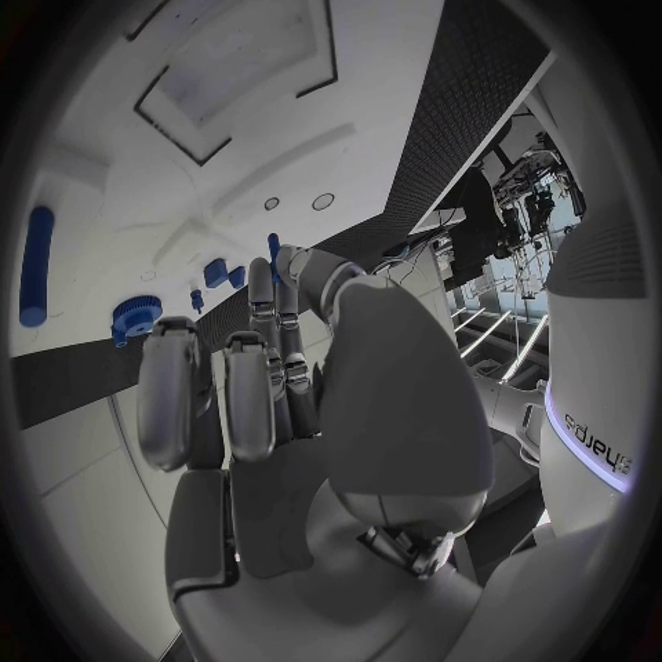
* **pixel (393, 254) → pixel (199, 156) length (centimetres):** 60.1
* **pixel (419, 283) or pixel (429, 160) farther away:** pixel (419, 283)
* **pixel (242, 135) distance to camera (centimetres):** 7.0
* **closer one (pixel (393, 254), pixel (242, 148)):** pixel (242, 148)
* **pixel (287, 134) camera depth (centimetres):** 8.1
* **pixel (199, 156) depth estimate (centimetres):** 5.6
